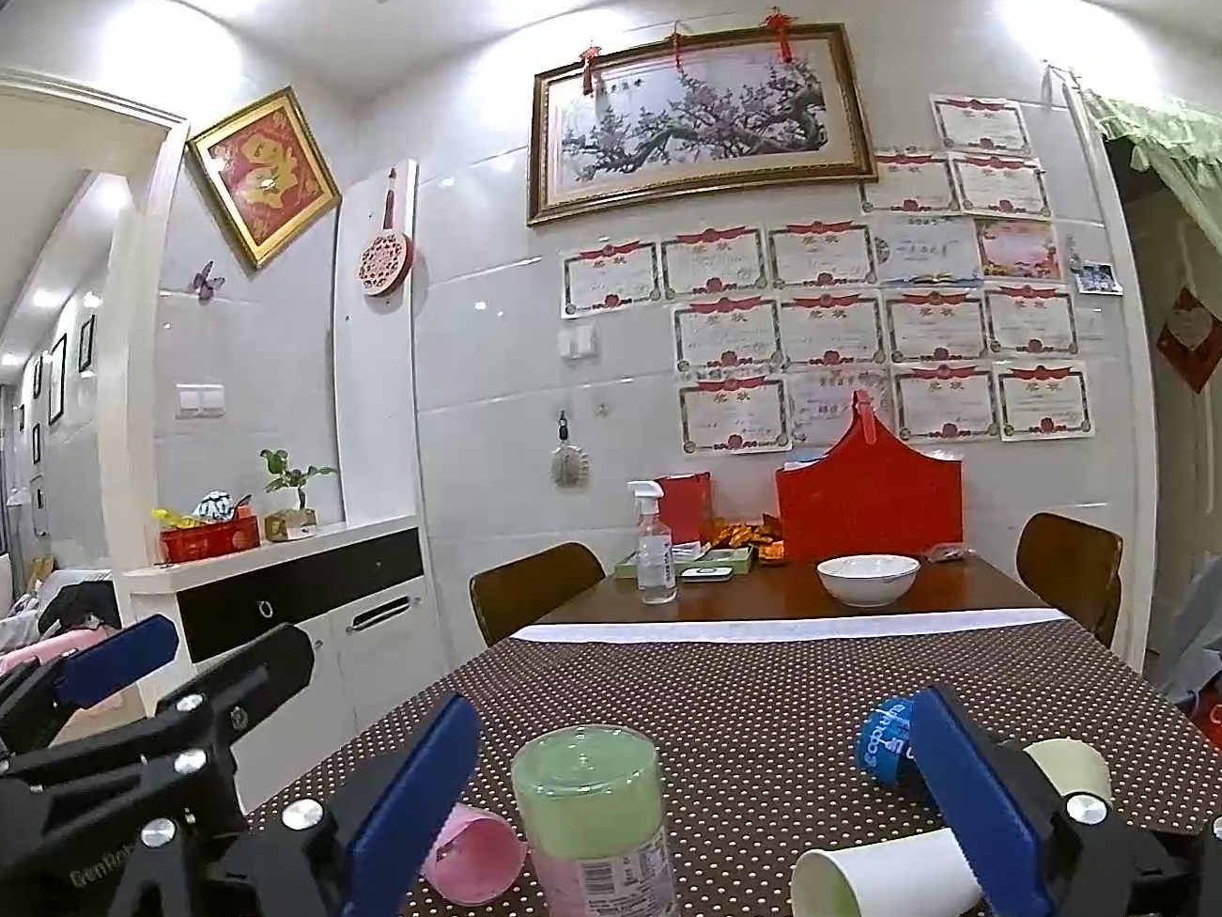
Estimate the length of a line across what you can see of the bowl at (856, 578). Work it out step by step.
Actual size ~ 14.9 cm
Edge pixels: (821, 581), (913, 581)
Apparent size = 913 - 821 = 92 px
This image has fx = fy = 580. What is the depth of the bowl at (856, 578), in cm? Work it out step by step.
Distance = focal length * actual size / apparent size = 580 * 14.9 / 92 = 93.9 cm
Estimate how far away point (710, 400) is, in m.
1.48
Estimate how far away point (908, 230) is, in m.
1.31
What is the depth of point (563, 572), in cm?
125.0
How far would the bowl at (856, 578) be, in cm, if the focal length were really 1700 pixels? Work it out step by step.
Distance = focal length * actual size / apparent size = 1700 * 14.9 / 92 = 275.3 cm
